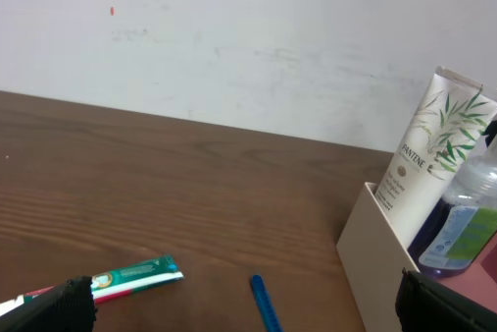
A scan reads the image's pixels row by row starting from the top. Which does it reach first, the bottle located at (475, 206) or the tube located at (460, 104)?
the tube
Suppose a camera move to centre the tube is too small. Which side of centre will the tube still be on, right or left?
right
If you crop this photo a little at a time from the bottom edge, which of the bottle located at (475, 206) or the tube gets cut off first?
the bottle
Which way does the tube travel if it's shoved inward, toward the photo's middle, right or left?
left
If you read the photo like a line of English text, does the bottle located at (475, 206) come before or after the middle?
after
